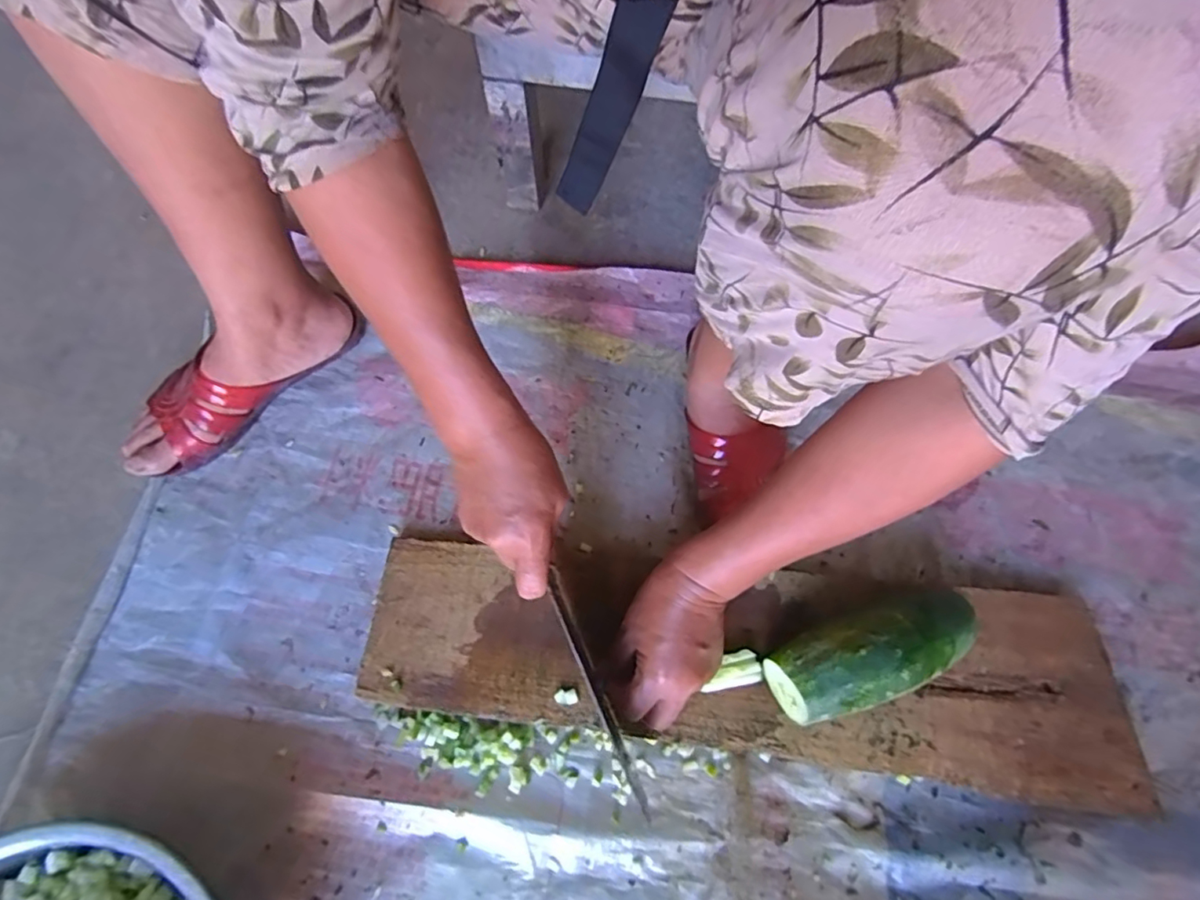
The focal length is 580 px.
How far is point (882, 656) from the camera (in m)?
0.42
